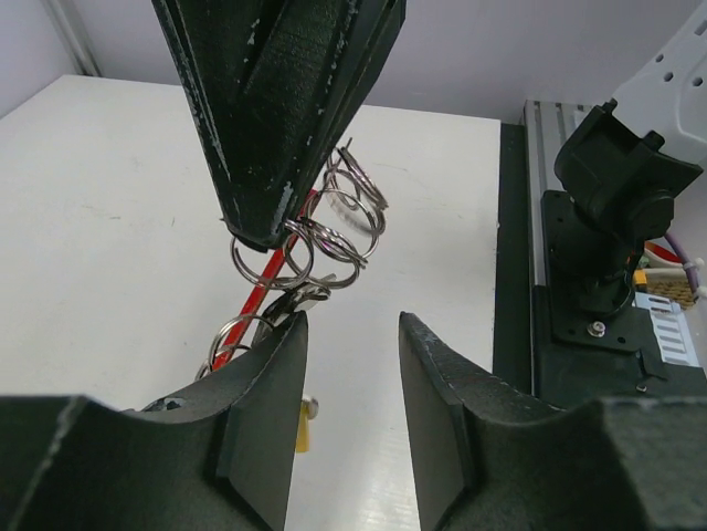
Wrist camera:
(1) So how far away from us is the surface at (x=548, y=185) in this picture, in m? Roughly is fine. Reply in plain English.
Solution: Seen from the camera, the surface at (x=548, y=185) lies at a depth of 0.49 m.
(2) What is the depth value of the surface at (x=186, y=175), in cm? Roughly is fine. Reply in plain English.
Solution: The surface at (x=186, y=175) sits 52 cm from the camera.
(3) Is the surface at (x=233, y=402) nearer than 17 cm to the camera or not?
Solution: yep
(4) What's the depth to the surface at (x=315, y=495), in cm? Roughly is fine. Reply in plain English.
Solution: From where the picture was taken, the surface at (x=315, y=495) is about 29 cm away.
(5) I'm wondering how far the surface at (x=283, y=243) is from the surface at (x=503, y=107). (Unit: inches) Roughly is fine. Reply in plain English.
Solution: The surface at (x=503, y=107) and the surface at (x=283, y=243) are 24 in apart.
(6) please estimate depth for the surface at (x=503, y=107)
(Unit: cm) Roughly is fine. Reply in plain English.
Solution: From where the picture was taken, the surface at (x=503, y=107) is about 63 cm away.
